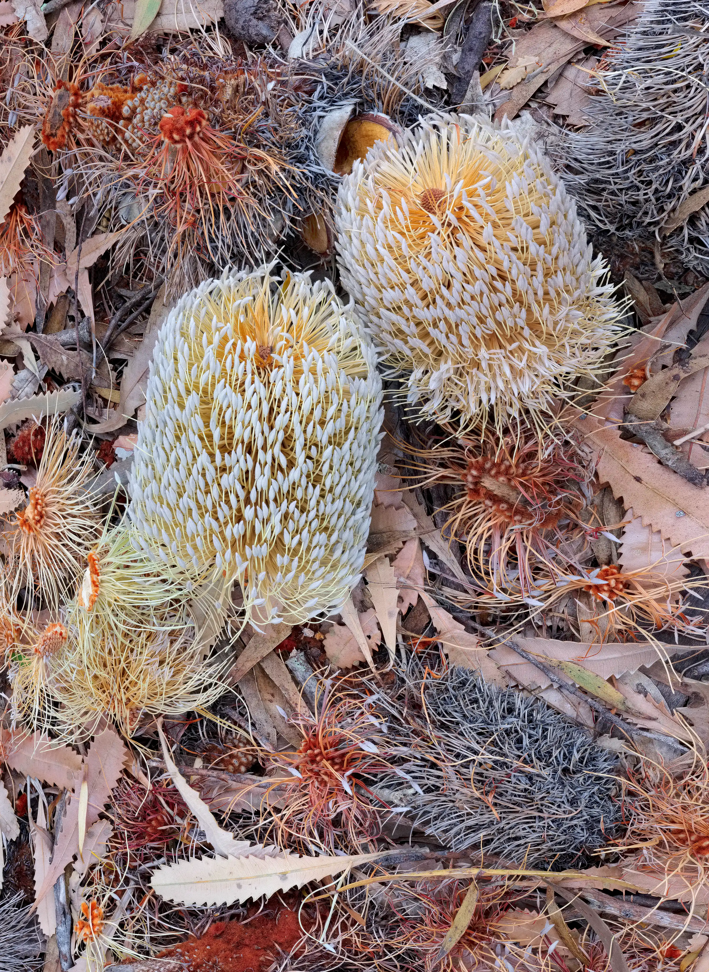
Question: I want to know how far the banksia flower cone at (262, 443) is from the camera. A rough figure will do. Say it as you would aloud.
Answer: eleven inches

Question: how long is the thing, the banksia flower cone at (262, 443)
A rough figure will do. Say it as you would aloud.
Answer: four inches

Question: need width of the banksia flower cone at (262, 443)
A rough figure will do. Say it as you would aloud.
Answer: three inches

